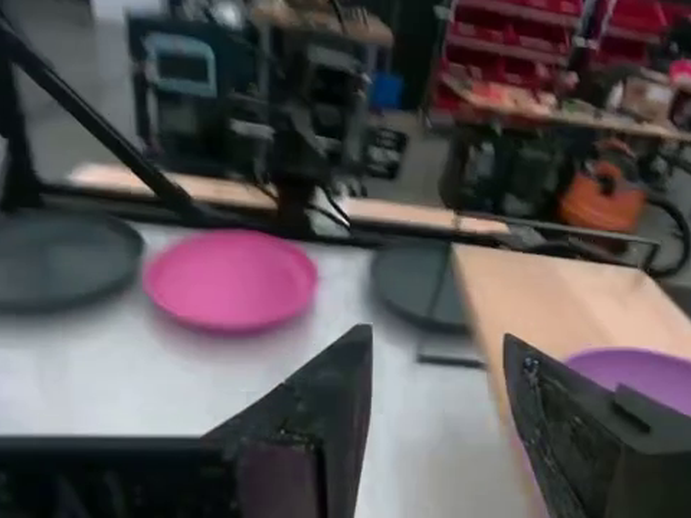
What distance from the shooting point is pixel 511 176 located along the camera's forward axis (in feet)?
9.30

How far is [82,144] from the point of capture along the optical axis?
110.69 inches

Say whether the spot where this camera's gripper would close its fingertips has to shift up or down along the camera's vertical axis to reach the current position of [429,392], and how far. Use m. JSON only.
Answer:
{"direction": "down", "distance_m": 0.115}

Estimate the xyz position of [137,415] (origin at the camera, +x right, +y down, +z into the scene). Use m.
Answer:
(-0.174, 0.132, 0.407)

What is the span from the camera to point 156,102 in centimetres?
256.6

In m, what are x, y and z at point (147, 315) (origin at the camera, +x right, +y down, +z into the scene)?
(-0.208, 0.060, 0.511)

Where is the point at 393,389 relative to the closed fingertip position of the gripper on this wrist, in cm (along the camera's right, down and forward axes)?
(2.9, 11.1, 35.4)

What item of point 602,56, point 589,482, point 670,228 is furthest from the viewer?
point 602,56

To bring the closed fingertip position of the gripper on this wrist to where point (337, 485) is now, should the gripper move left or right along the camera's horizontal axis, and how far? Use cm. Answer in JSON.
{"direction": "left", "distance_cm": 2.1}

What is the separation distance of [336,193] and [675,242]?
2865 mm

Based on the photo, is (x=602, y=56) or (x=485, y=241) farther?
(x=602, y=56)

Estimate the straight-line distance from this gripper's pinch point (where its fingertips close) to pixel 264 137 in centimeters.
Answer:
39.4

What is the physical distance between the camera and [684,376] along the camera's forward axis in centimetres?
26.4

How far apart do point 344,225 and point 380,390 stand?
1.028 feet

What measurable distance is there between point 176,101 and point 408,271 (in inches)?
91.03

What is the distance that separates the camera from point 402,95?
3.62 m

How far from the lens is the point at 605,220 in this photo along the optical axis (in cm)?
265.1

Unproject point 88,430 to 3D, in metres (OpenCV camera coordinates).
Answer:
(-0.205, 0.138, 0.389)

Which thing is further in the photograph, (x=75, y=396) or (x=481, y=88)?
(x=481, y=88)

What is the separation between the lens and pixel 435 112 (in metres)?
3.61

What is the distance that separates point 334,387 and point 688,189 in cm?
397.1

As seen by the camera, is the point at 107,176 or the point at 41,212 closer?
the point at 41,212

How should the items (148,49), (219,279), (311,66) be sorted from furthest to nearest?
1. (148,49)
2. (219,279)
3. (311,66)

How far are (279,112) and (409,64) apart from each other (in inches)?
133.49

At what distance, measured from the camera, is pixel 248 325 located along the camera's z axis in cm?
49.4

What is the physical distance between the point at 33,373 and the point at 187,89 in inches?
88.82

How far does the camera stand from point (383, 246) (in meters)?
0.69
